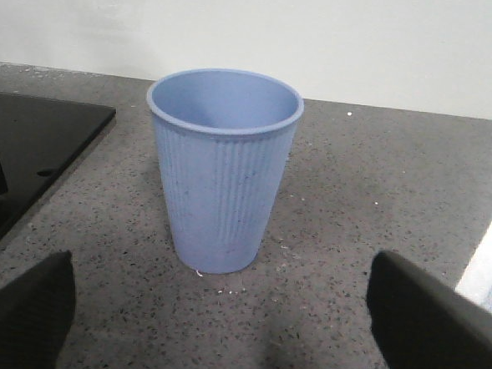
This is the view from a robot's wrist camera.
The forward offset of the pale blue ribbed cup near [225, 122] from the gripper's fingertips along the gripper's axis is 14.9 cm.
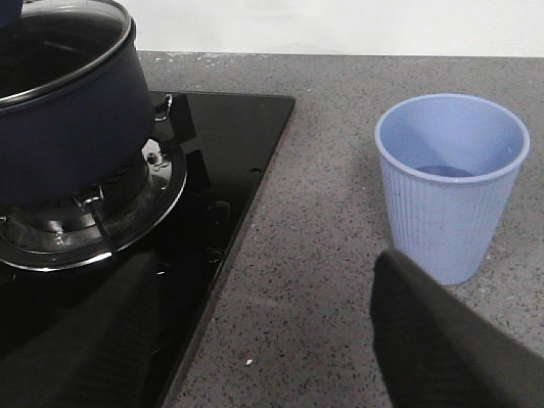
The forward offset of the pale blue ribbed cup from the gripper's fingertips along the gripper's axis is 21.1 cm.
